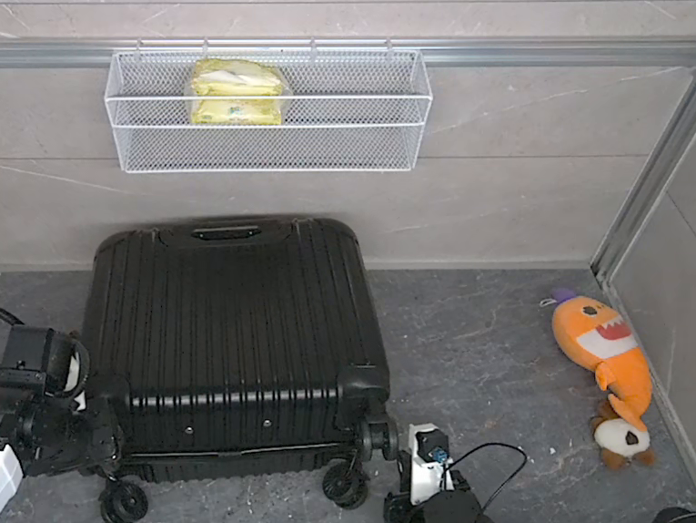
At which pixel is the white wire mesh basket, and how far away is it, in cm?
(205, 109), 88.2 cm
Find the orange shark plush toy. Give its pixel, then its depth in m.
(594, 335), 1.031 m
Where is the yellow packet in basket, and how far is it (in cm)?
(225, 90), 89.5 cm
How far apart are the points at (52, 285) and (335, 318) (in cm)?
59.4
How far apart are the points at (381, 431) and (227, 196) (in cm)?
53.8
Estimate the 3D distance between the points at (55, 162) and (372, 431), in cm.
67.7
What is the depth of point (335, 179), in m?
1.122
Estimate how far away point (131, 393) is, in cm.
79.1
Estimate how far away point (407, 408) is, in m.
1.045
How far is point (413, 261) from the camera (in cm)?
125.9
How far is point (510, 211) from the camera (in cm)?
117.5
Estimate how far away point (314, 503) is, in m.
0.940
